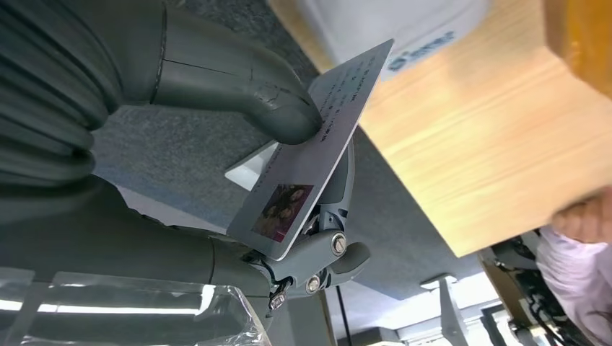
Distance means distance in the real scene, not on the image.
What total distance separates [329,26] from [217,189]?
1.361 m

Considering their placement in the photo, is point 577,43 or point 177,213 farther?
point 177,213

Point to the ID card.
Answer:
(314,154)

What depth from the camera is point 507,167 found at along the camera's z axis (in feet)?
1.075

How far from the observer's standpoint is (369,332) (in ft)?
14.668

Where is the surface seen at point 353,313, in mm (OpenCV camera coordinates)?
(581, 1640, 3695)

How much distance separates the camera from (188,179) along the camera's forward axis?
4.428 feet

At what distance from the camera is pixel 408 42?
161 millimetres

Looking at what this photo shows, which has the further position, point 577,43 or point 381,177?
point 381,177

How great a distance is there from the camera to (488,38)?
7.93 inches

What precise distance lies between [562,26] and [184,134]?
1.142m

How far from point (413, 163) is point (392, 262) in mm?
2484

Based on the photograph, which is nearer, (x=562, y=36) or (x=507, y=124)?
(x=562, y=36)

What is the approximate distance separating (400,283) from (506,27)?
126.44 inches

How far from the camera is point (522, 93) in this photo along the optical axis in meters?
0.246

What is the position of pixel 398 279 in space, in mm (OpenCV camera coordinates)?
(892, 981, 2957)

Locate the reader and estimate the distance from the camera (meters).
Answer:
[404, 29], 0.154 meters

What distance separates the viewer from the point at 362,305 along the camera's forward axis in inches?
137.33

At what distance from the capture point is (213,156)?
1.263 metres
